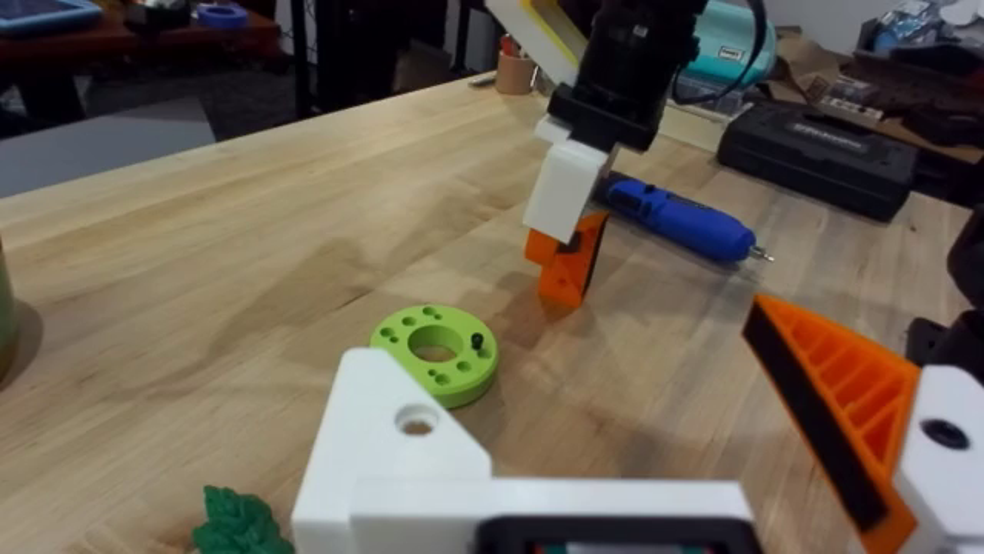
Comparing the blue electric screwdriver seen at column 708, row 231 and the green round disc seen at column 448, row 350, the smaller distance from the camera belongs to the green round disc.
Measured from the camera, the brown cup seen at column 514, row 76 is 0.91 meters away.
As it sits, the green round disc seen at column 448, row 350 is 0.03 meters tall.
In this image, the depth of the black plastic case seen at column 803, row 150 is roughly 0.72 meters.
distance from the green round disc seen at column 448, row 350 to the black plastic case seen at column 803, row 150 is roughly 0.59 meters
